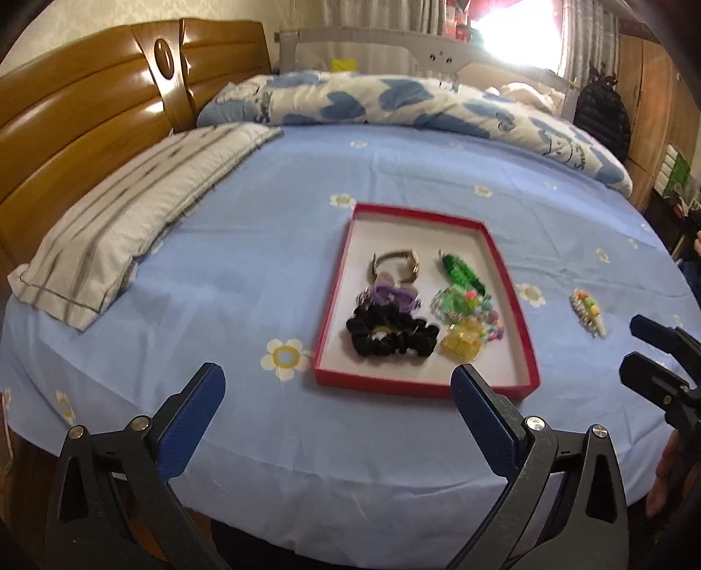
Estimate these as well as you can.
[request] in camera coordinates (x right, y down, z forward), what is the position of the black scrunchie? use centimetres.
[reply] (7.0, 4.3, 25.6)
